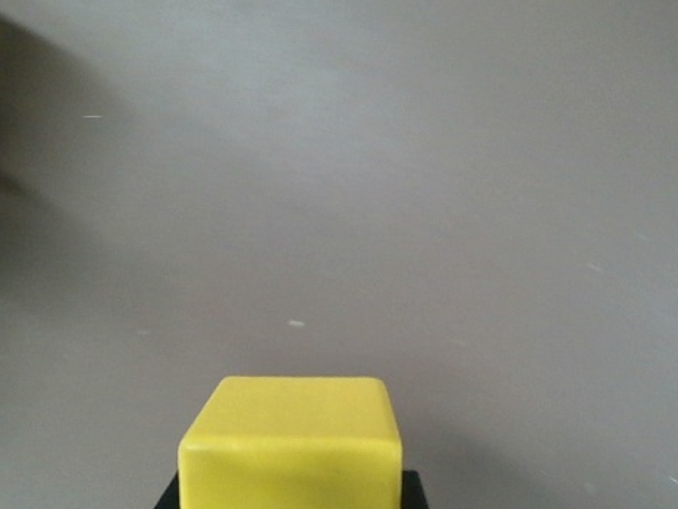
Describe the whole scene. A plain grey surface with a few small pale marks or scratches fills most of the view. A glossy yellow block-shaped piece pokes up from the bottom edge, with bits of something black on both sides of it. The upper left edge is darkened by what looks like a shadow.
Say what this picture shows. A yellow block-like piece with dark parts on either side of it sits at the bottom edge, in front of a plain grey surface with a few pale marks.
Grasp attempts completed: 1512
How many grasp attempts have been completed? 1512 grasp attempts have been completed.
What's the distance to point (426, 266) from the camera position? Roughly 36.1 centimetres
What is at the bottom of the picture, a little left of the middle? It is a smooth yellow block-shaped piece with rounded edges.
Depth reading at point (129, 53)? Roughly 36.9 centimetres
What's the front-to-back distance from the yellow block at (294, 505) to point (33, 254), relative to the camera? Roughly 25.7 centimetres
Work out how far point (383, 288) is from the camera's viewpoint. Roughly 36.4 centimetres
